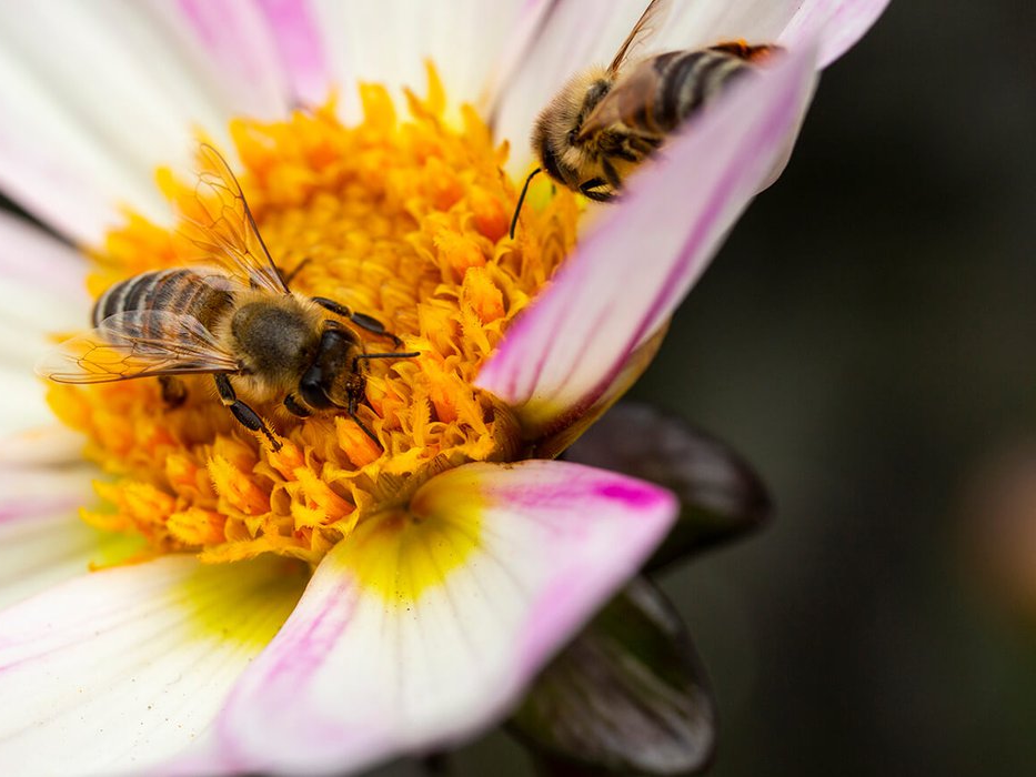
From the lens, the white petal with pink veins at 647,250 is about 3.6in away.
